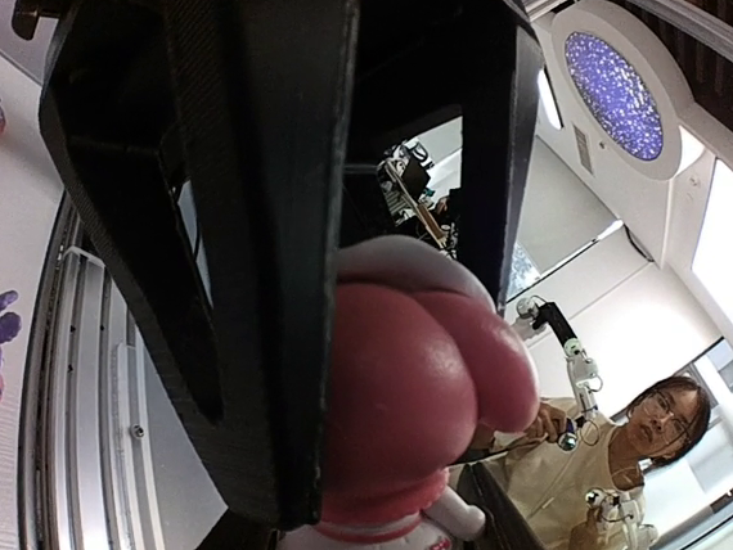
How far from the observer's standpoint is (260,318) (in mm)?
38

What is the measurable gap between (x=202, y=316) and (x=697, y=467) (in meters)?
3.86

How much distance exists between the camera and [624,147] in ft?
9.28

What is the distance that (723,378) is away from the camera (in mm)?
2680

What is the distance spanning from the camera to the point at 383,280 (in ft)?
0.21

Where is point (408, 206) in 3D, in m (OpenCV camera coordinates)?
(0.294, -0.484, 3.045)

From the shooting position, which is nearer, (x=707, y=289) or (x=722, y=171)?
(x=722, y=171)

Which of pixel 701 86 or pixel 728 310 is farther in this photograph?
pixel 728 310

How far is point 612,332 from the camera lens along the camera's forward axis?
11.420 ft

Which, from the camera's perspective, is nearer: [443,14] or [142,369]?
[443,14]

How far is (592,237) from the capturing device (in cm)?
403.2

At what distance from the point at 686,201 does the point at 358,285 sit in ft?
11.24

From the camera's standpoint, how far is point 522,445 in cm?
92.6

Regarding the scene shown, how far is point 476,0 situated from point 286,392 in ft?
0.25

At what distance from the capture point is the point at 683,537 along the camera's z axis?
2286 millimetres

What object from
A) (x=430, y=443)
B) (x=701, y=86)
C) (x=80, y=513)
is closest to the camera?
(x=430, y=443)

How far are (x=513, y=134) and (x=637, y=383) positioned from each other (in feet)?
12.87

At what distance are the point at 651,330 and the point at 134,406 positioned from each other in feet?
13.15

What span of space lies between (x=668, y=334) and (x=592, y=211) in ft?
5.16

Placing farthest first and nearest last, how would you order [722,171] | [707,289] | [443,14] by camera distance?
1. [707,289]
2. [722,171]
3. [443,14]

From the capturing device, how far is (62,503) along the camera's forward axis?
219 millimetres

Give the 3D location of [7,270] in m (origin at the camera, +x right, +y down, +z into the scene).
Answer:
(-0.303, -0.001, 0.282)

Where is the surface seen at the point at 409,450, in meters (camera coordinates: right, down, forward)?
(0.005, 0.023, 0.053)
